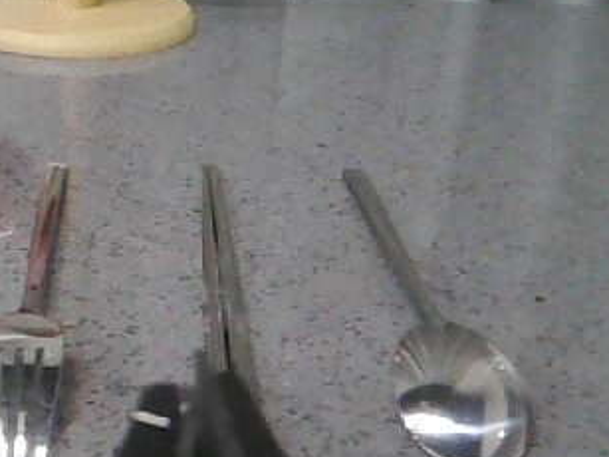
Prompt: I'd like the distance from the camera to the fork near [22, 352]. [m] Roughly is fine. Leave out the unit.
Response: 0.27

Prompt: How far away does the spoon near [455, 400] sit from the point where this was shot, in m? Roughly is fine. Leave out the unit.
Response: 0.28

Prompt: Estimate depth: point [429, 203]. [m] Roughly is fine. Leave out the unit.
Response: 0.40

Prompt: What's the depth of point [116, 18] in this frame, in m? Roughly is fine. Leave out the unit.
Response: 0.57

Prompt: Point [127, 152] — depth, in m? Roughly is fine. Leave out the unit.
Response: 0.42

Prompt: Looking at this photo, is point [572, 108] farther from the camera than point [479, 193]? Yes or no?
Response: yes

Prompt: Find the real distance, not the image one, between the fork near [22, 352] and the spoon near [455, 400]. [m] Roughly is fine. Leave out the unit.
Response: 0.12

